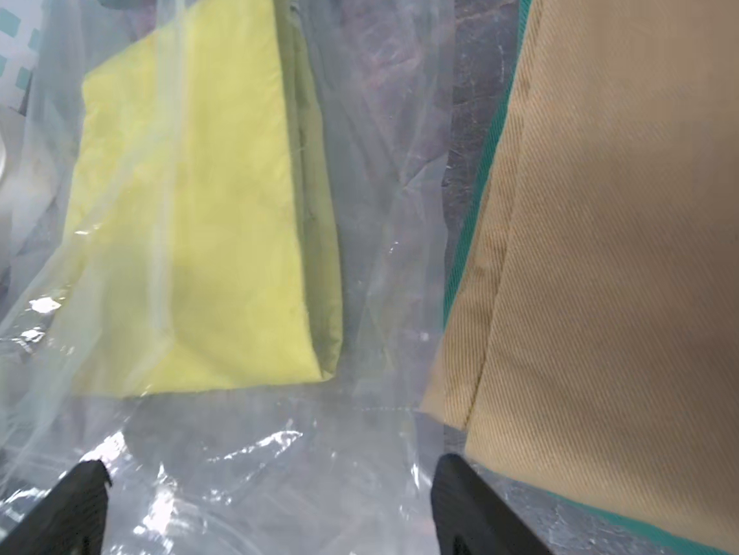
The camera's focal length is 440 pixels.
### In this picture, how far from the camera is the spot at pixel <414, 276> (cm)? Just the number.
26.3

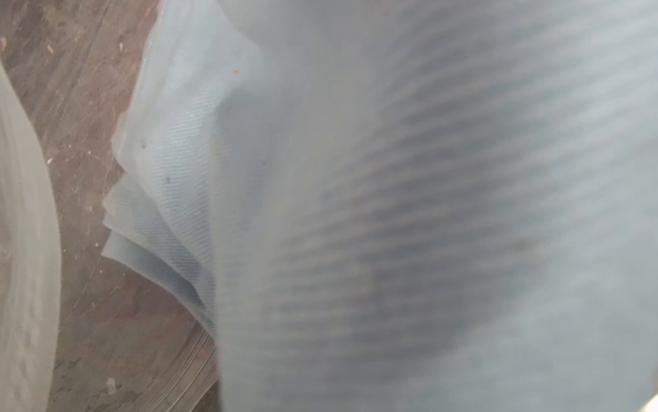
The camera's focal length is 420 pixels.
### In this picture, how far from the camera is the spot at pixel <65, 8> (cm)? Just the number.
27.1

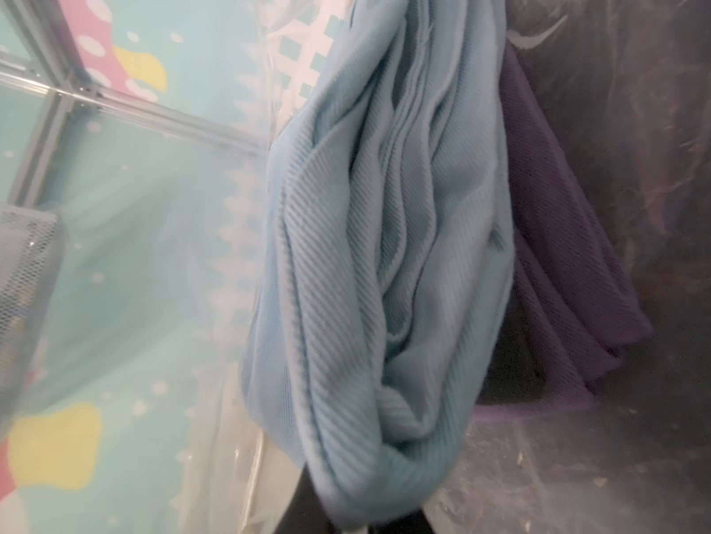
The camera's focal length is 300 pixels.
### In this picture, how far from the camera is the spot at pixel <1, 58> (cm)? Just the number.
45.9

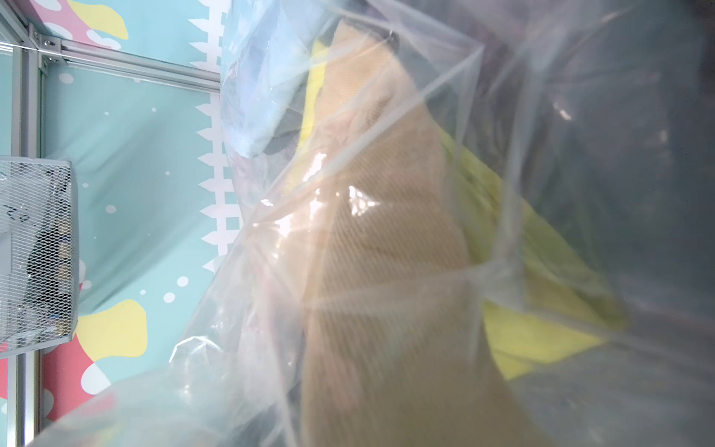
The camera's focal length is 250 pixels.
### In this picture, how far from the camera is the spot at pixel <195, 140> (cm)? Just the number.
60.0

